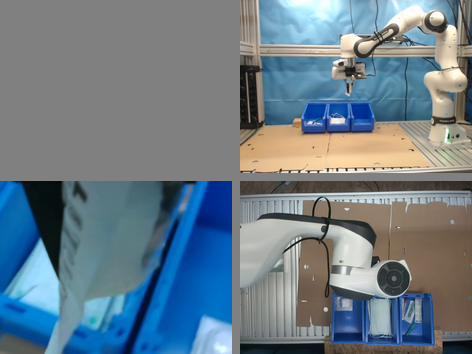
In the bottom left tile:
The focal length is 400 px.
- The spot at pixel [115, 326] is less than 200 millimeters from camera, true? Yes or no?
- No
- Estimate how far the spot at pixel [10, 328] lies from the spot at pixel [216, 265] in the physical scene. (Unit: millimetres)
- 236 millimeters
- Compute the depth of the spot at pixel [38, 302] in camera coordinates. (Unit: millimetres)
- 362 millimeters
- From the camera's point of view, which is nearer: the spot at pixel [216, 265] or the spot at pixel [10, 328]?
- The spot at pixel [10, 328]
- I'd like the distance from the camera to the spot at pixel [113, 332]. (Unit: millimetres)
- 297 millimeters
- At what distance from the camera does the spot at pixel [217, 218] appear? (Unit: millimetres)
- 475 millimeters
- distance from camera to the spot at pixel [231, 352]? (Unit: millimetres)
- 383 millimeters
